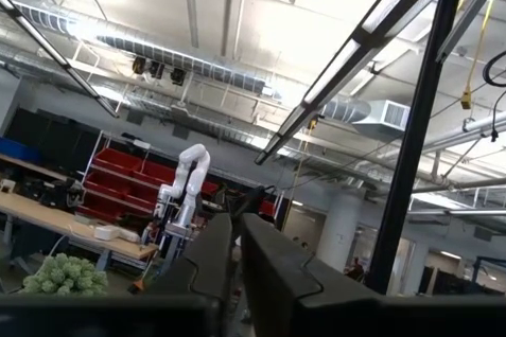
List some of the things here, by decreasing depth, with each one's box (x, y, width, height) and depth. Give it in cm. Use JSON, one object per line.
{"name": "red storage bin", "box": [93, 148, 49, 27], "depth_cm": 464.2}
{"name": "red storage bin", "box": [132, 161, 43, 26], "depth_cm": 463.0}
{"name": "red storage bin", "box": [85, 181, 44, 18], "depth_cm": 446.2}
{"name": "red storage bin", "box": [125, 195, 30, 18], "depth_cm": 440.4}
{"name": "yellow power connector", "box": [460, 86, 12, 24], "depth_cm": 179.0}

